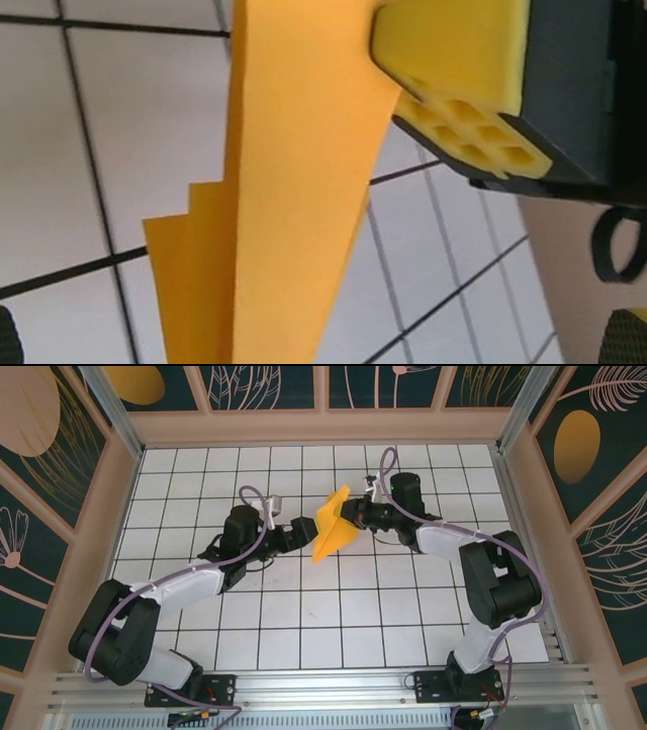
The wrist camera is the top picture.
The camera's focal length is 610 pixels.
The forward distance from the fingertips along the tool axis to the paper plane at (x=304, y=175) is five centimetres.
